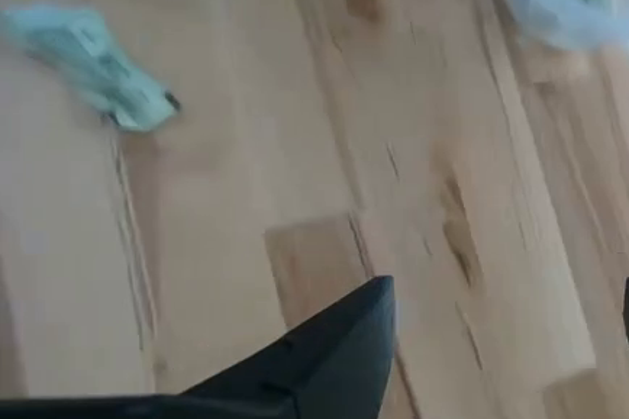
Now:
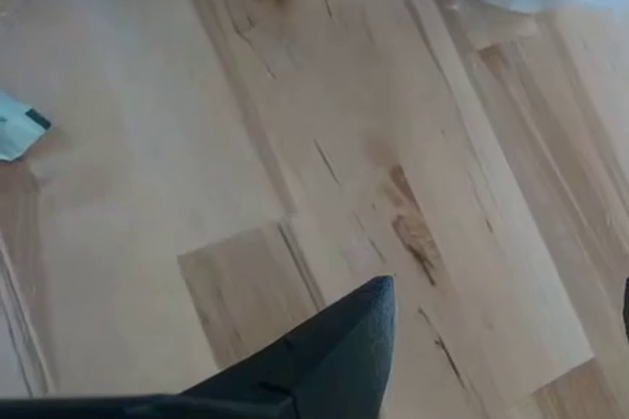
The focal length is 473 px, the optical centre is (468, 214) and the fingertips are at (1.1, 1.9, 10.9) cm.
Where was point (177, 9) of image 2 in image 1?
[285, 11]
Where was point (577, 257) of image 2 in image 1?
[594, 276]
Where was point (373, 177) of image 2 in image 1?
[431, 184]
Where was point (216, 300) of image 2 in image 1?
[292, 276]
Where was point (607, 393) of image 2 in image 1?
[606, 400]
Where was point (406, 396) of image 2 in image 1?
[436, 378]
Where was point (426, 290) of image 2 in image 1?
[463, 289]
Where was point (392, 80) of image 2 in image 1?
[457, 100]
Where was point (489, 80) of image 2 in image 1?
[540, 111]
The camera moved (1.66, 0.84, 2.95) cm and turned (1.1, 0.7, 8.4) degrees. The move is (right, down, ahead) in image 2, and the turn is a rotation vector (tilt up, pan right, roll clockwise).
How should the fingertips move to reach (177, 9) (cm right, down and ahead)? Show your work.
In image 1: (285, 11)
Lens distortion: small
With the camera's turn undone = (285, 11) rotated by (-1.1, -0.7, -8.4) degrees = (253, 50)
Shift in x = 253 - 177 = 76 px
Pixels from centre = 253 - 468 = -215 px
Depth = (focal length * move right - pixels from centre * move ahead) / shift = (473 * 1.66 - (-215) * 2.95) / 76 = (785.18 - (-634.25)) / 76 = 1419.43 / 76 = 18.7 cm
Right of the camera ≈ -11.7 cm
Down from the camera ≈ -8.2 cm
From the fingertips = (right, down, depth) - fingertips = (-11.7, -8.2, 18.7) - (1.1, 1.9, 10.9) = (-12.8, -10.1, 7.8) cm
If I closed now, would that point be between the fingertips? no
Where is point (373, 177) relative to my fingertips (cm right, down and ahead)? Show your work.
In image 1: (431, 184)
Lens distortion: small
With the camera's turn undone = (431, 184) rotated by (-1.1, -0.7, -8.4) degrees = (422, 199)
Shift in x = 422 - 373 = 49 px
Pixels from centre = 422 - 468 = -46 px
Depth = (focal length * move right - pixels from centre * move ahead) / shift = (473 * 1.66 - (-46) * 2.95) / 49 = (785.18 - (-135.7)) / 49 = 920.88 / 49 = 18.8 cm
Right of the camera = (x - centre x) * depth / focal length = (373 - 468) * 18.8 / 473 = -3.8 cm
Down from the camera = (y - centre y) * depth / focal length = (177 - 214) * 18.8 / 473 = -1.5 cm
From the fingertips = (right, down, depth) - fingertips = (-3.8, -1.5, 18.8) - (1.1, 1.9, 10.9) = (-4.9, -3.4, 7.9) cm
If I closed now, would that point be between the fingertips? no
